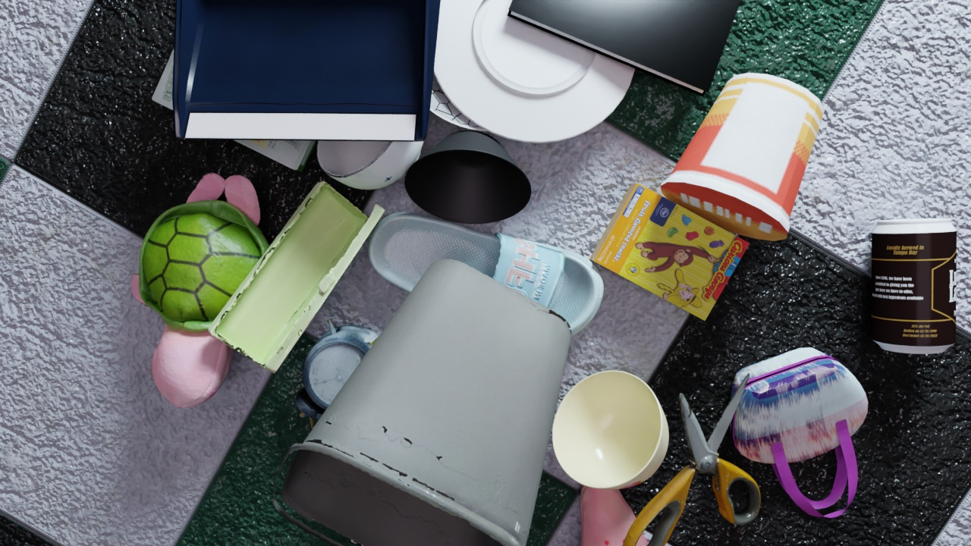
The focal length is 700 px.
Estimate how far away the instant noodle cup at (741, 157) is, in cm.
66.6
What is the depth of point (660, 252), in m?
0.690
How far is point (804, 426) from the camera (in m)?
0.682
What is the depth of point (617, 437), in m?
0.669
